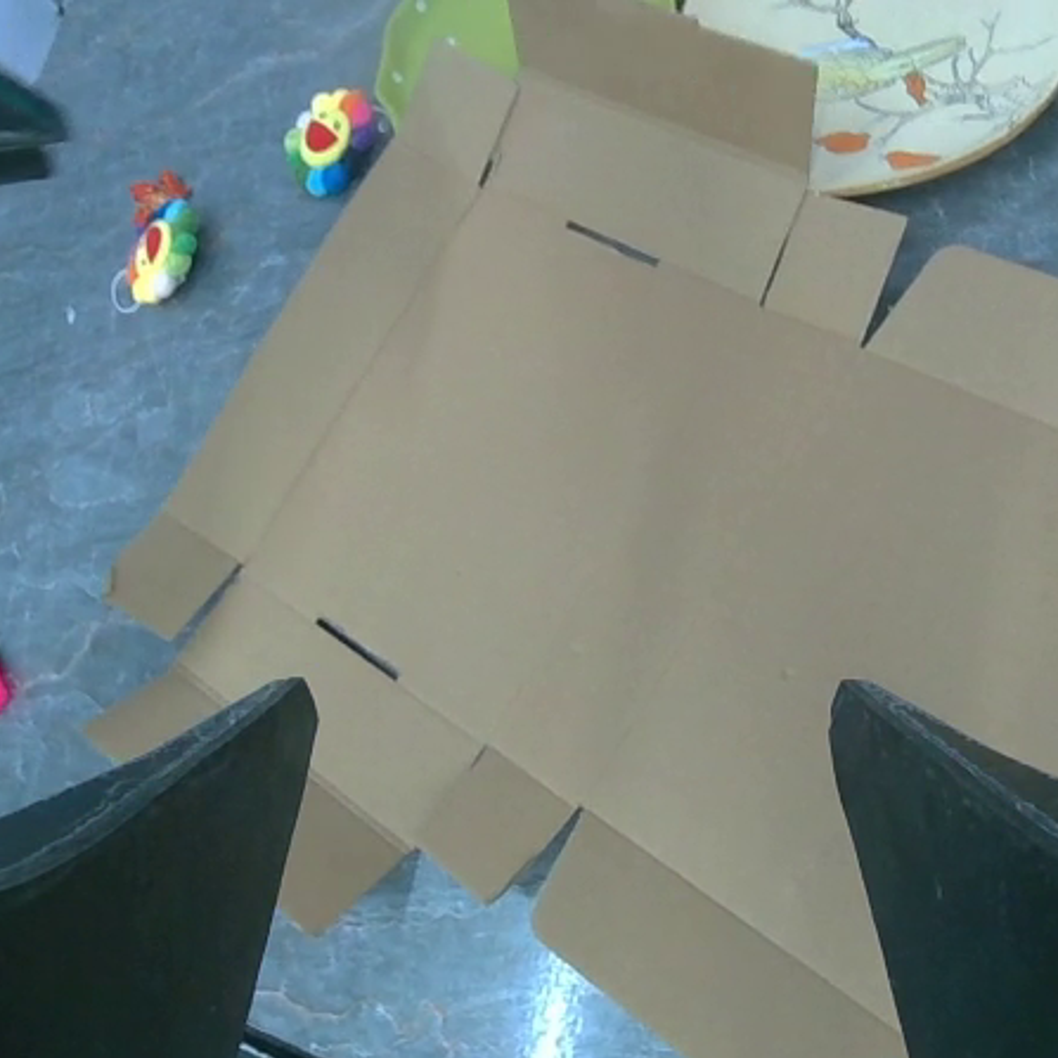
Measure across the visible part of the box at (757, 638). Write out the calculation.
True size ≈ 37.5 cm
Endpoints: (565, 957), (988, 258)
Size in pixels = √((988 - 565)² + (957 - 258)²) = 817 px
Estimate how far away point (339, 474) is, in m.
0.53
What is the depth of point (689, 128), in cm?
46.8
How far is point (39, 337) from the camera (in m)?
0.66
